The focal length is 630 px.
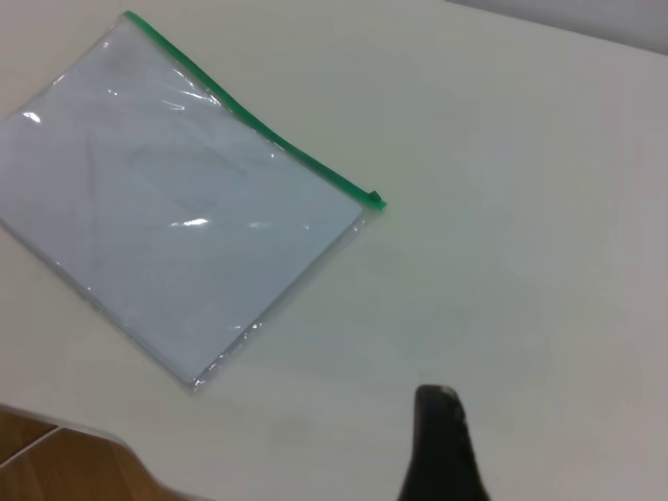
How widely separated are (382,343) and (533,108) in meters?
0.309

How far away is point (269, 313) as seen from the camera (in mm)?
506

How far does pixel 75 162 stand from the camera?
22.19 inches

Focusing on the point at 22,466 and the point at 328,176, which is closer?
the point at 328,176

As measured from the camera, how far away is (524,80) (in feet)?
2.173

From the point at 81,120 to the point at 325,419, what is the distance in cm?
35.3

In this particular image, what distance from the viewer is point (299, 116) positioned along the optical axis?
2.011ft

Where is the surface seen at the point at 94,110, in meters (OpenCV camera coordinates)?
(-0.217, -0.136, 0.595)

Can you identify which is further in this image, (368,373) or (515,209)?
(515,209)

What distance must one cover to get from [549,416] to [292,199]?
27.4cm

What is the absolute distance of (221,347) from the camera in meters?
0.489

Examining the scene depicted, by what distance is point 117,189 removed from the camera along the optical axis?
553mm

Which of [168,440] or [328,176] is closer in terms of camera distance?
[168,440]

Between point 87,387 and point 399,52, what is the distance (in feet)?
1.464

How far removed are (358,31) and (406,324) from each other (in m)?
0.339

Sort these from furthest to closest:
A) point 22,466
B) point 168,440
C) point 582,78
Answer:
point 22,466
point 582,78
point 168,440

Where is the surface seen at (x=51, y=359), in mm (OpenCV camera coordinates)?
(-205, 77, 474)

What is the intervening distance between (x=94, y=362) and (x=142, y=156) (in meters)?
0.196

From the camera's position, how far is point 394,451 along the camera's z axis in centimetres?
46.0

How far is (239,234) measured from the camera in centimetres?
54.1

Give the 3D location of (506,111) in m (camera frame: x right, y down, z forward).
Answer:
(0.179, -0.145, 0.640)

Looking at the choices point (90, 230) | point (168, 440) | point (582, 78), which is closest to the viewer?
point (168, 440)

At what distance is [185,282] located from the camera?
514 millimetres
